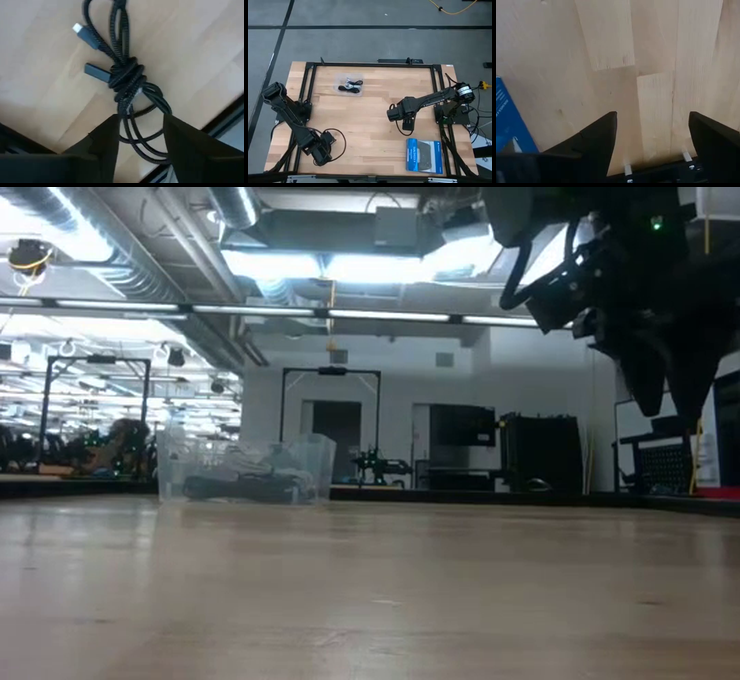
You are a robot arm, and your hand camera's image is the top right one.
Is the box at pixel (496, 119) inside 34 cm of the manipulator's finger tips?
yes

